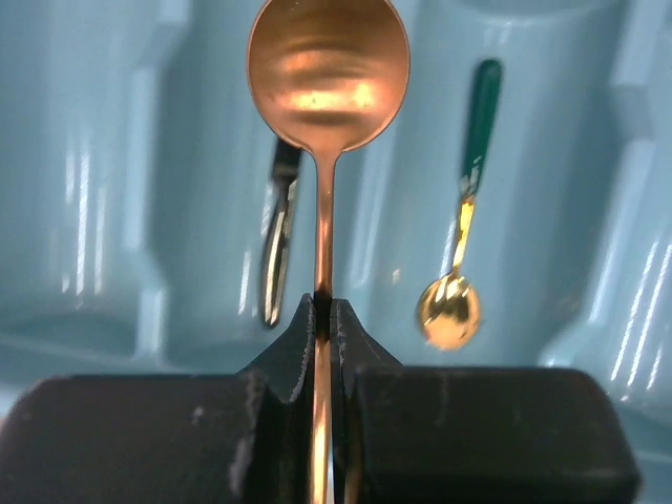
> Tell me how far into the scene the point at [86, 401] sits, measured from the camera.
~3.2 centimeters.
> whats closer to the camera the point at [442, 260] or the point at [595, 315]
The point at [595, 315].
> Is the point at [578, 245] farther from the camera than the point at [41, 223]?
No.
